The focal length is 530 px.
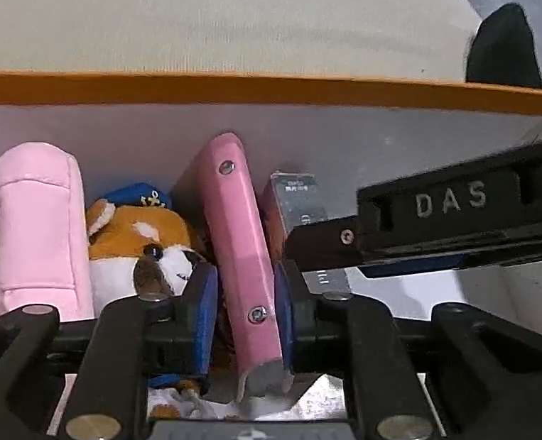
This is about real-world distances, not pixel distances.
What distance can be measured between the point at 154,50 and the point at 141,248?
0.231 metres

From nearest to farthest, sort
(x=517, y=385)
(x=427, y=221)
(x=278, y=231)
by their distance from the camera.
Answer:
(x=517, y=385), (x=427, y=221), (x=278, y=231)

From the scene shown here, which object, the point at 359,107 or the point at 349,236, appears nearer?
the point at 349,236

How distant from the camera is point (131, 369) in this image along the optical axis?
0.251 feet

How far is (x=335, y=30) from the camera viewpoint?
45.0cm

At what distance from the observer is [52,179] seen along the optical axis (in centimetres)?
18.5

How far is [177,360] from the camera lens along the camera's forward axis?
97mm

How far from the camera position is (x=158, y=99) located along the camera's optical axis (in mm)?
204

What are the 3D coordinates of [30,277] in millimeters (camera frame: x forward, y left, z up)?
(166, 80, -21)

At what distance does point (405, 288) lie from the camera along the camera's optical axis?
0.302 m

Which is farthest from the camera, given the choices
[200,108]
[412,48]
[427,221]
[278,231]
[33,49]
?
[412,48]

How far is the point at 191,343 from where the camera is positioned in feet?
0.318

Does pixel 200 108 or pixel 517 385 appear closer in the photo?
pixel 517 385

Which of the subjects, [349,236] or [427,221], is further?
[349,236]

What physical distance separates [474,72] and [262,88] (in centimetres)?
32.3

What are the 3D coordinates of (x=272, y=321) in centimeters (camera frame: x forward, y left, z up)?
(18.7, -0.1, -3.6)

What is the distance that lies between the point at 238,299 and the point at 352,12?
1.215ft

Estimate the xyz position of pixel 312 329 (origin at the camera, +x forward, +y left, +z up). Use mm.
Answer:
(104, -8, -22)

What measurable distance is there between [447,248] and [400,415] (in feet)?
0.254

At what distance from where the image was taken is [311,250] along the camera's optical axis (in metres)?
0.189

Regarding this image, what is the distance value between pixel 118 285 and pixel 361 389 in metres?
0.148

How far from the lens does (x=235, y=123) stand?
0.736 ft

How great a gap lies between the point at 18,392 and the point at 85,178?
16.8 centimetres
